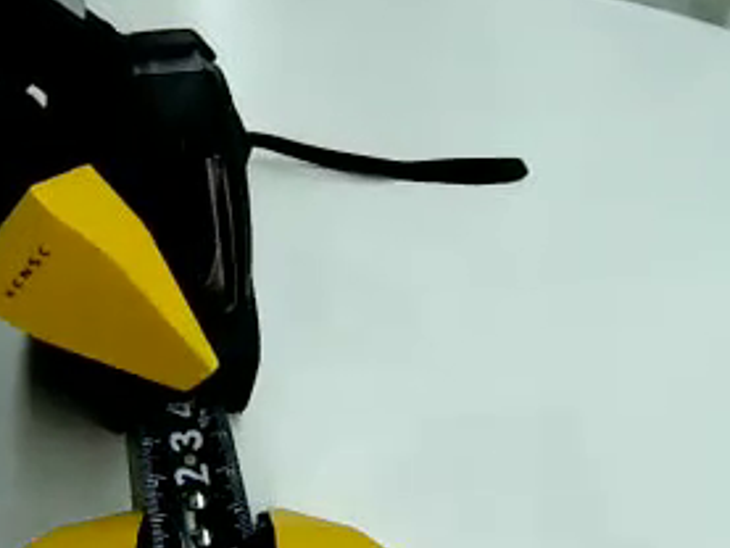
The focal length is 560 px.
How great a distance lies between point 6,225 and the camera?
0.248ft

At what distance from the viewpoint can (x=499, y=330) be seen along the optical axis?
191mm

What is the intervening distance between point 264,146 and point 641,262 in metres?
0.179

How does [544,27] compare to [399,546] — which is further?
[544,27]

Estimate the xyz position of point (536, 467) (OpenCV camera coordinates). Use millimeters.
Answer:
(54, 57, 156)

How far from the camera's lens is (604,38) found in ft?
1.519

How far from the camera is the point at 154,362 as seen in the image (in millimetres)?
97

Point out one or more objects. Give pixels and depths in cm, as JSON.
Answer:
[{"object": "blade", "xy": [193, 496], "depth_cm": 11.2}]

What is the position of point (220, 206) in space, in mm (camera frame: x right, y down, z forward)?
(-31, -14, 116)

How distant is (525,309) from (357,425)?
81 mm

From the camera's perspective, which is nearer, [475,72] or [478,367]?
[478,367]

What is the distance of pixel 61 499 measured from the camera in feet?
0.399

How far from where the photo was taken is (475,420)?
16.4cm

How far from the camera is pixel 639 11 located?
0.595 m

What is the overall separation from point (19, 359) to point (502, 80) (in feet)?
1.033

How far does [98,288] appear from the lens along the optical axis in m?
0.086

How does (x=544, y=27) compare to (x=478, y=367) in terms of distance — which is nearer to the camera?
(x=478, y=367)

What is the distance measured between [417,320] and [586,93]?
257mm
